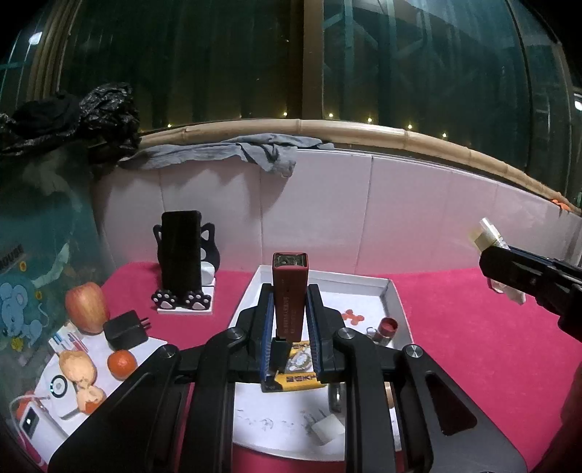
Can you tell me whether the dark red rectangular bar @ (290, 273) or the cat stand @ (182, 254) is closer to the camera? The dark red rectangular bar is the nearer one.
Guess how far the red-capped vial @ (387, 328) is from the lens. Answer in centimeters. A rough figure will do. 28 centimeters from the camera.
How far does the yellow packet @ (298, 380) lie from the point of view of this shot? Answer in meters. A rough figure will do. I'd say 0.23 meters.
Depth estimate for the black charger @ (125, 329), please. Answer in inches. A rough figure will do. Estimated at 9 inches.
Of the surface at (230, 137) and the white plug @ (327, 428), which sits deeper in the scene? I think the surface at (230, 137).
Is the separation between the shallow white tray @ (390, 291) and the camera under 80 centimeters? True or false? true
